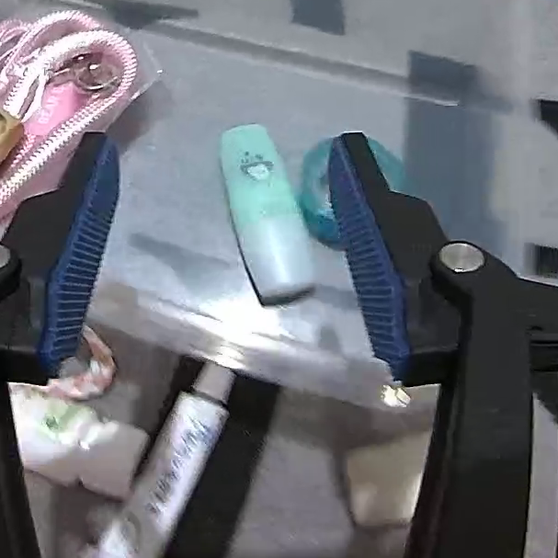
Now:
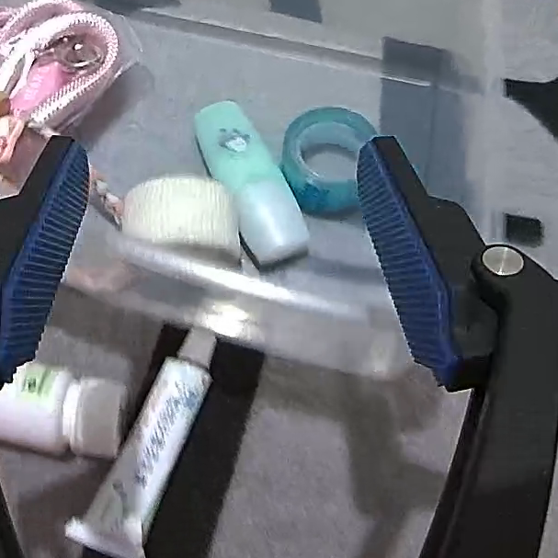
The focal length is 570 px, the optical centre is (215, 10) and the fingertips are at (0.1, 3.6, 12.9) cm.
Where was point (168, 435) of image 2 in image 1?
[182, 469]
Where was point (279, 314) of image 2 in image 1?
[295, 347]
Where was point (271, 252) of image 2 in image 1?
[289, 283]
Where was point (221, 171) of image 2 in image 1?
[239, 200]
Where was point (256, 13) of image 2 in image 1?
[279, 25]
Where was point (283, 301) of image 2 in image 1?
[299, 334]
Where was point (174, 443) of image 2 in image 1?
[189, 476]
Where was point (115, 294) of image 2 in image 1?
[133, 325]
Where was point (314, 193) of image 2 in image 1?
[328, 223]
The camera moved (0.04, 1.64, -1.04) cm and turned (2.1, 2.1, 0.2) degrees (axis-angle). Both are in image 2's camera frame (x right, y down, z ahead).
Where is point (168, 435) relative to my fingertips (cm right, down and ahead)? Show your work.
In image 1: (182, 469)
Lens distortion: too large to triangulate
Depth by eye ~ 13.6 cm
Right of the camera ~ -1.4 cm
Down from the camera ~ 12.8 cm
From the fingertips = (right, down, depth) - fingertips = (-1.4, 12.8, 13.6) - (0.1, 3.6, 12.9) = (-1.5, 9.2, 0.7) cm
Between the fingers? no
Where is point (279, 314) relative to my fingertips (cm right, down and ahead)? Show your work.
In image 1: (295, 347)
Lens distortion: too large to triangulate
Depth by eye ~ 13.0 cm
Right of the camera ~ 1.6 cm
Down from the camera ~ 7.8 cm
From the fingertips = (right, down, depth) - fingertips = (1.6, 7.8, 13.0) - (0.1, 3.6, 12.9) = (1.5, 4.2, 0.1) cm
Between the fingers? no
